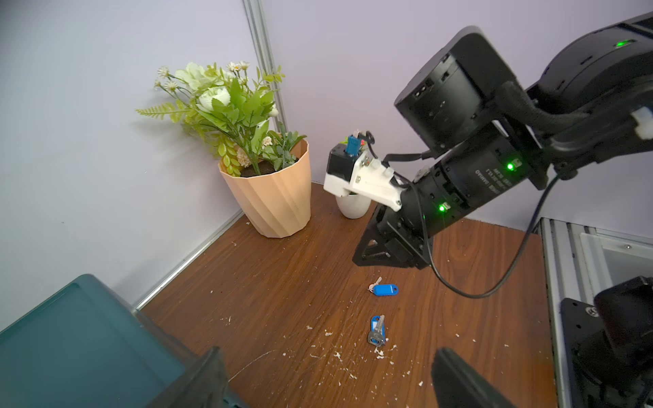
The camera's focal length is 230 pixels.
The blue tag @ (382, 289) within 20 in of the fingers' ends? Reply YES or NO. YES
lateral offset of the key @ (375, 337) from the gripper fingers (inches)? 3.2 in to the right
How far ahead, along the approach direction, is the key @ (375, 337) from the gripper fingers (inches)? 7.8 in
